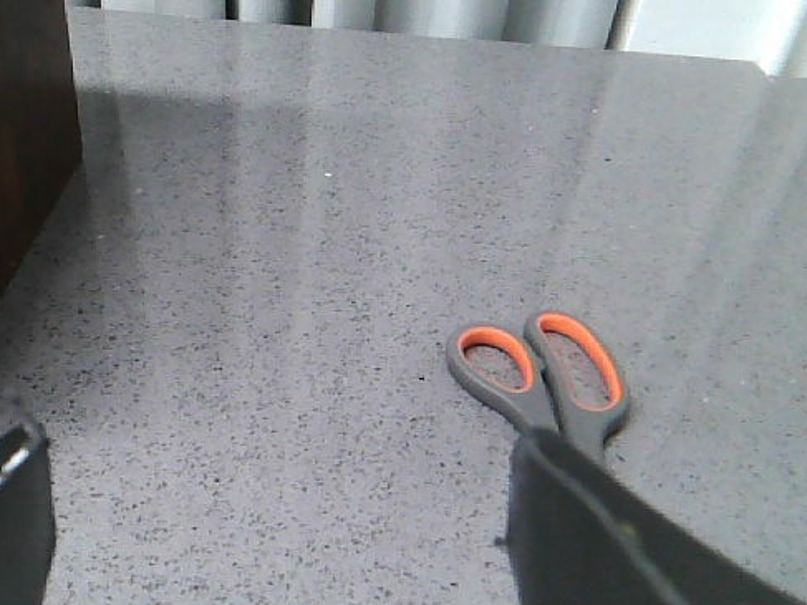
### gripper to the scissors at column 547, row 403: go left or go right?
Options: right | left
right

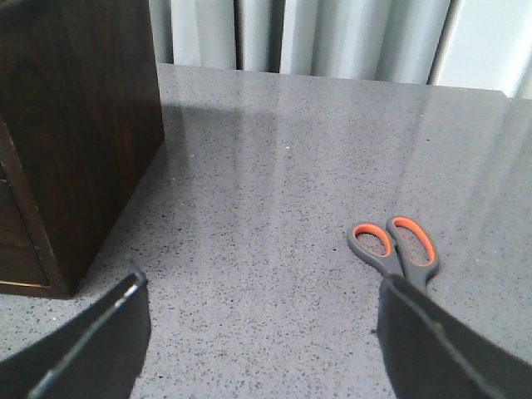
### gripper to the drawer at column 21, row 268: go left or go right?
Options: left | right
left

